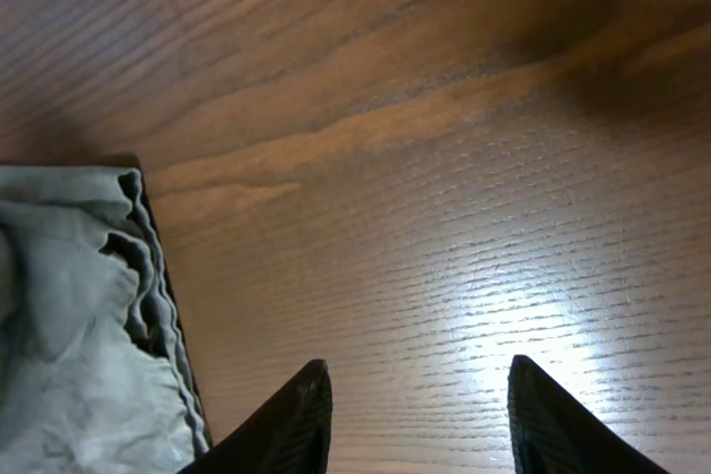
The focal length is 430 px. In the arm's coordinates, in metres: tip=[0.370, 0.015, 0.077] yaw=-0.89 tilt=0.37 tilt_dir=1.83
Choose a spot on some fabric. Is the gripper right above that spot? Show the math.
Fabric: pixel (99, 407)
Spot straight below the gripper: (488, 264)
Offset right in the picture: about -0.259 m
Offset up in the picture: about -0.137 m
Picture right, in the arm's axes = (cos(yaw), sin(yaw)) = (cos(-0.89), sin(-0.89)) = (0.629, -0.777)
Picture up, in the arm's axes = (-sin(yaw), cos(yaw)) = (0.777, 0.629)
Move = offset right * picture right + offset up * picture up = -0.259 * (0.629, -0.777) + (-0.137) * (0.777, 0.629) = (-0.269, 0.115) m
New position = tip + move = (0.370, 0.015) + (-0.269, 0.115) = (0.101, 0.130) m
Distance to move = sqrt((-0.269)^2 + 0.115^2) = 0.293 m
Lined up (within 0.02 m)? 0.293 >= 0.02, so no
